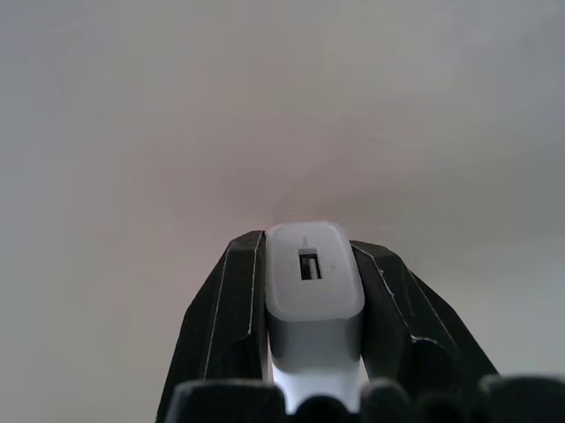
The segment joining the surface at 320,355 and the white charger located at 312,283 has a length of 0.6 inches.
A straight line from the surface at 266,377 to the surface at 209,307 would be 0.8 inches long.
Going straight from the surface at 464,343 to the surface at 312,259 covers 1.4 inches.
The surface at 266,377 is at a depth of 2.8 inches.
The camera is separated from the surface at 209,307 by 2.6 inches.
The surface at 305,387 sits 3.3 inches from the camera.
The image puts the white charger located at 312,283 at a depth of 3.1 inches.
